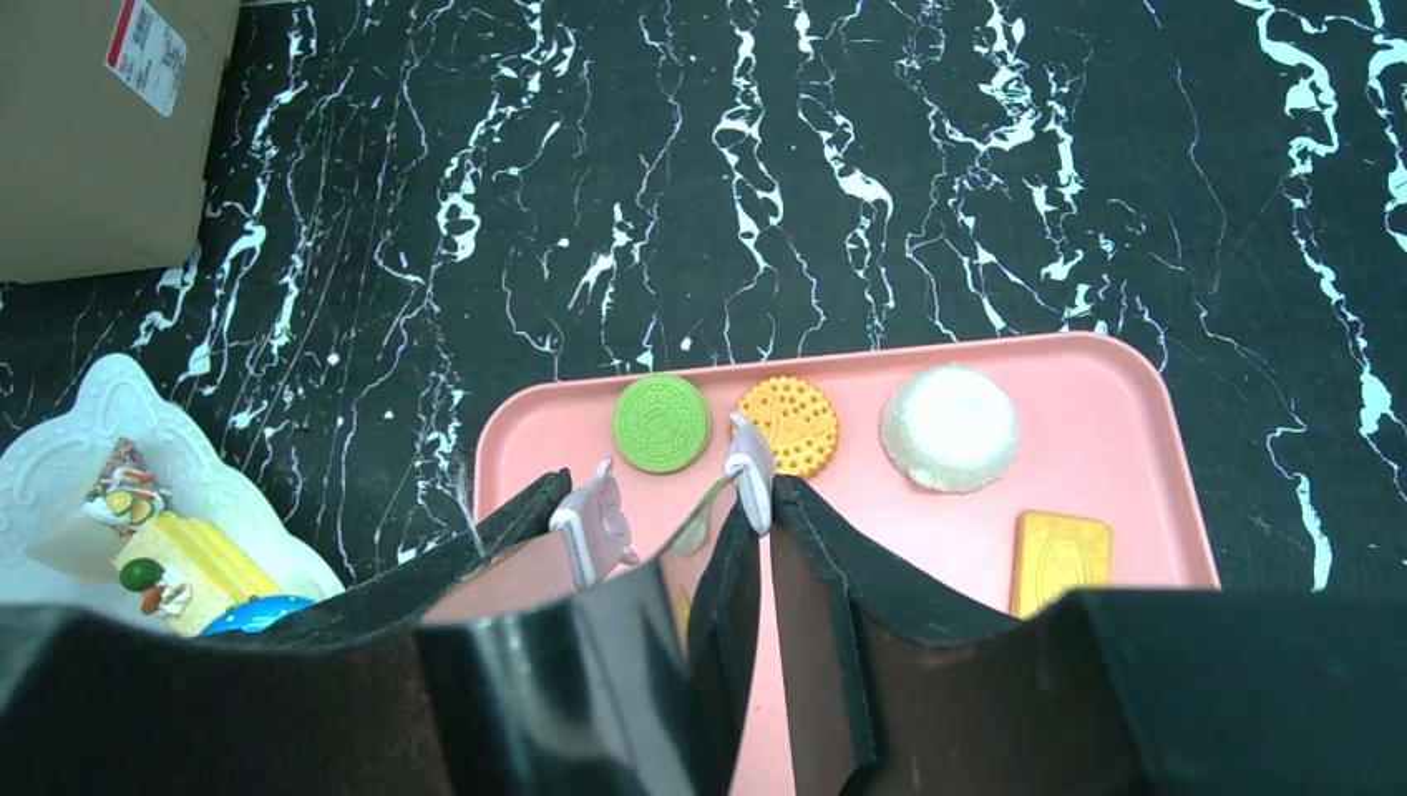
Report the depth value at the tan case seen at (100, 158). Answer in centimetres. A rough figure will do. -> 34 cm
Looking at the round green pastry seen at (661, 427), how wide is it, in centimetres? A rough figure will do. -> 4 cm
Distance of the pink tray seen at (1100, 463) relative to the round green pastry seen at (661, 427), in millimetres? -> 191 mm
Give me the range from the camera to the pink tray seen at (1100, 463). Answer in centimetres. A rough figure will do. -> 31 cm
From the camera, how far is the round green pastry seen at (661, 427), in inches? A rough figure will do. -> 13 in
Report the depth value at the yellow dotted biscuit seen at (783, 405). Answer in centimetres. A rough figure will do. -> 32 cm
